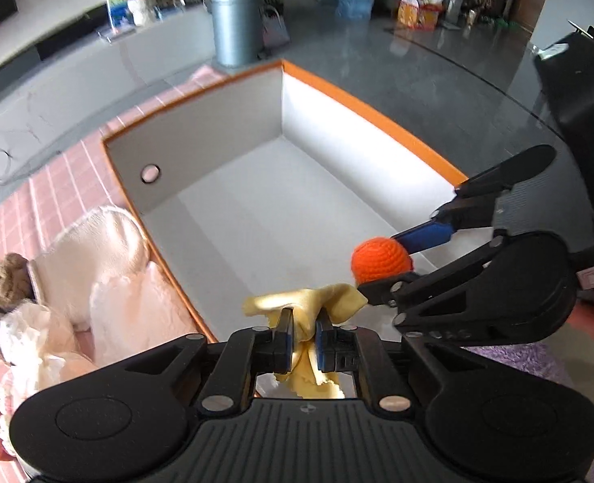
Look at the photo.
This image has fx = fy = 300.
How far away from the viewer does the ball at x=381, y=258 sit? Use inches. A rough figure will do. Approximately 8 in
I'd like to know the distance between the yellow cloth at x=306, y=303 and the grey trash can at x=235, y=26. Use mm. Approximately 1462 mm
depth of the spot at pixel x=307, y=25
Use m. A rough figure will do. Approximately 1.71 m
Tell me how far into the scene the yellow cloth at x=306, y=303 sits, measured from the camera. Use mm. Approximately 131 mm
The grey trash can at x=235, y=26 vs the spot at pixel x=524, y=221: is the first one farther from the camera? Yes
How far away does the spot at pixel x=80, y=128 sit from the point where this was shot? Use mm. Approximately 1072 mm
